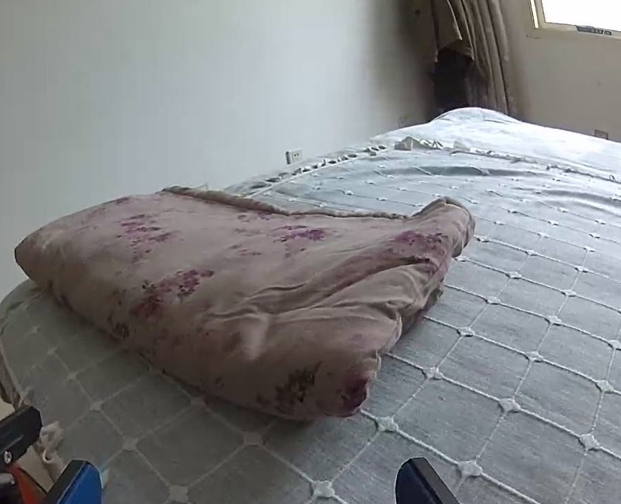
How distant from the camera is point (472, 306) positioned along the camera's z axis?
1.297 ft

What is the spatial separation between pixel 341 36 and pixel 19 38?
1.44 meters

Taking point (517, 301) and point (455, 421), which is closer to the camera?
point (455, 421)

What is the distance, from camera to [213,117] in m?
1.62

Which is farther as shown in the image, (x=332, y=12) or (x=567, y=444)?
(x=332, y=12)

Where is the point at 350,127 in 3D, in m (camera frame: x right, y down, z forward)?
(0.208, -0.632, 2.079)

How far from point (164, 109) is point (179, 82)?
129 mm

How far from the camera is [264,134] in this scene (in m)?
1.78

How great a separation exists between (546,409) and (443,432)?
3.37 inches

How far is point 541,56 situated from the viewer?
196.7 centimetres

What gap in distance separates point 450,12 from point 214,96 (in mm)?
1353

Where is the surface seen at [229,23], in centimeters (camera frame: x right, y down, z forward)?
(-29.1, -96.9, 157.3)

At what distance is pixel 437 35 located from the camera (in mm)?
2032

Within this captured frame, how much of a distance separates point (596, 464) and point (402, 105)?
233.2 centimetres

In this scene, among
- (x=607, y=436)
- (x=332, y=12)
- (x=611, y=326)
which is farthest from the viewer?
(x=332, y=12)

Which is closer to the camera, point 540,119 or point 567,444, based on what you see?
point 567,444

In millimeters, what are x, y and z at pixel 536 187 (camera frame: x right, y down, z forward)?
(435, -143, 738)

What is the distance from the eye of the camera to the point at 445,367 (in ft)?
1.04

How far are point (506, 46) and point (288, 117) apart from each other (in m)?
1.36

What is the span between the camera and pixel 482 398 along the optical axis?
0.28m

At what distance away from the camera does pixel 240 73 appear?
5.431 feet

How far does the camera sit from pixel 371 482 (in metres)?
0.23

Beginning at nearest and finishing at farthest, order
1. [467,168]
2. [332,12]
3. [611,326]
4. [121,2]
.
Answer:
1. [611,326]
2. [467,168]
3. [121,2]
4. [332,12]
